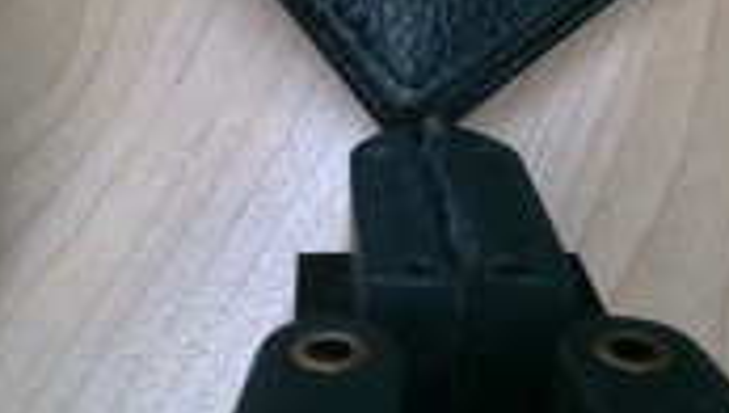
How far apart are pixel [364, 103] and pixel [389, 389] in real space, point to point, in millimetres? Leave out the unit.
64
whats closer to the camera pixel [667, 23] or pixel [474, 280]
pixel [474, 280]
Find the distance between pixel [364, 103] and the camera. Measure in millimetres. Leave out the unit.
128
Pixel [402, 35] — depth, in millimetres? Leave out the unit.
118
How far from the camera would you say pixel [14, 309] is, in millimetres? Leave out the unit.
128
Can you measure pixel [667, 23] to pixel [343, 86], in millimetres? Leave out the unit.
47
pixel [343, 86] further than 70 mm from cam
yes
